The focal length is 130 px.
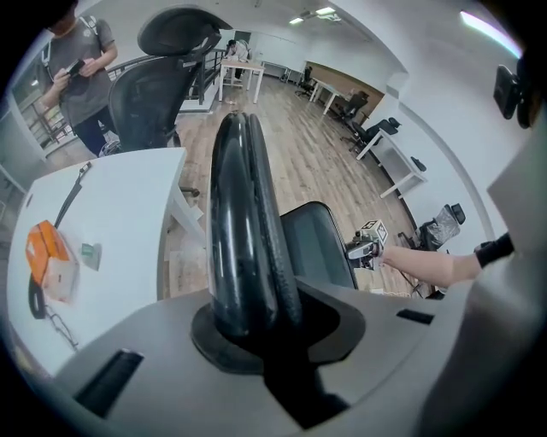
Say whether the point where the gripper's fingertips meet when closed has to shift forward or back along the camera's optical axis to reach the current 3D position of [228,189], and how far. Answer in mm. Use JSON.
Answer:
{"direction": "back", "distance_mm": 38}

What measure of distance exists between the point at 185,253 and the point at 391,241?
2.394 meters

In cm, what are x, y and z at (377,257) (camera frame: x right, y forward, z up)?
(34.3, 34.5, -13.9)

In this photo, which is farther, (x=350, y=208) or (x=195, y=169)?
(x=350, y=208)

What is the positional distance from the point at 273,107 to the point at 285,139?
1344mm

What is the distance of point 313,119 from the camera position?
2.544m

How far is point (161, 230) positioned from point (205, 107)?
7.986ft

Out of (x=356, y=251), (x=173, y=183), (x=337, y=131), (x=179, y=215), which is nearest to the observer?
(x=173, y=183)

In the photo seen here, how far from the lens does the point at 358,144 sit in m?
2.313

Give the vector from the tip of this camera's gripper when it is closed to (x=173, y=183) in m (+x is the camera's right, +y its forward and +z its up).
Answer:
(-0.209, 0.109, 0.118)

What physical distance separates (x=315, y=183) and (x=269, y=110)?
6.368 feet

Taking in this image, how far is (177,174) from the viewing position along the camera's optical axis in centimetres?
23.5

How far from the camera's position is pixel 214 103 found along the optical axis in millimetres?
1840

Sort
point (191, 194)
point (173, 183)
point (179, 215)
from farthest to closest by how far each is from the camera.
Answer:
point (191, 194) → point (179, 215) → point (173, 183)

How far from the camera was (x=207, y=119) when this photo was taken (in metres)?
1.538

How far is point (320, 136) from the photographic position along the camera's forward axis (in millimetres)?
2156

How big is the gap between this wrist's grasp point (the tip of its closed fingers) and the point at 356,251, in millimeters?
327

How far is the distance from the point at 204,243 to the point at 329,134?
2.997 m

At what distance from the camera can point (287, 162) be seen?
1.511m

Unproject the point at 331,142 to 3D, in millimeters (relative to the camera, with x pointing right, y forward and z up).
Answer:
(1125, 2172, 1393)

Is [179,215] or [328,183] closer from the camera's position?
[179,215]

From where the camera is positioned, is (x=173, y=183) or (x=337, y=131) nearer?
(x=173, y=183)

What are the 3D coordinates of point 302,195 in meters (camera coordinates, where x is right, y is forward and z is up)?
(0.308, 1.325, 0.203)

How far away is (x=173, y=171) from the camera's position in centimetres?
22.6

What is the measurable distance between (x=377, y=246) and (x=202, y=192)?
1214 millimetres

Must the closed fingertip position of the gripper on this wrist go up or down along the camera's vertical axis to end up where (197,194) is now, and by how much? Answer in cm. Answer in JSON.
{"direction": "up", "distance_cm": 23.2}

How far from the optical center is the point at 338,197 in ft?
4.873
